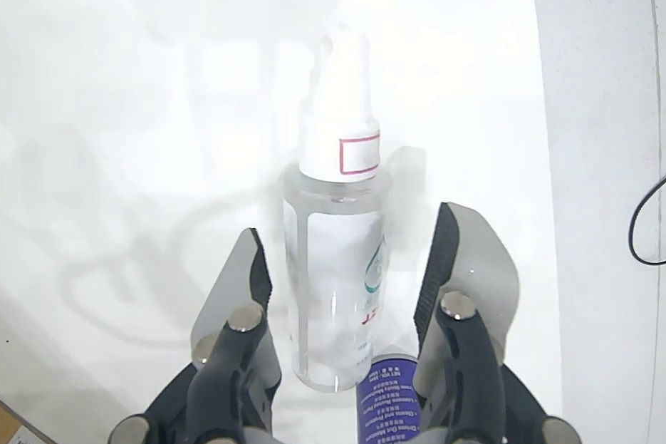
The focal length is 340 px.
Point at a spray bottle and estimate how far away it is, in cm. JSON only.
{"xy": [337, 187], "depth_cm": 10.6}
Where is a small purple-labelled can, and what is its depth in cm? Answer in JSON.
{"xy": [385, 395], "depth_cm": 17.2}
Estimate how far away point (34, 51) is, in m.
0.113
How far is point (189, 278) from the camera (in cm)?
16.4
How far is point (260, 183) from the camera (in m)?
0.140
